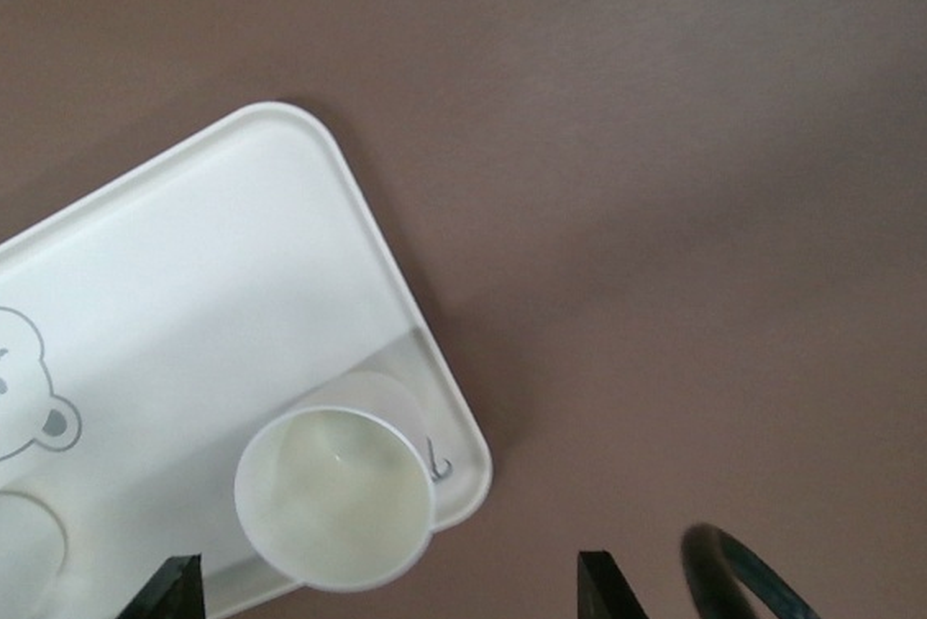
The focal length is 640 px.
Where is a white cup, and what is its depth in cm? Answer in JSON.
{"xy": [335, 493], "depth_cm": 31.9}
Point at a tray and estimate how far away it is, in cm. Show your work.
Pixel: (97, 365)
Edge pixels: (58, 214), (254, 603)
Apparent size = √((254 − 58)² + (603 − 214)²) = 436 px
Physical size ≈ 22.3 cm
Distance from the camera = focal length × physical size ÷ apparent size = 640 × 22.3 ÷ 436 = 32.7 cm
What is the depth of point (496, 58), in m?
0.283
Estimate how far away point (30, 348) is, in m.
0.320
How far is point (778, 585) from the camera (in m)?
0.280
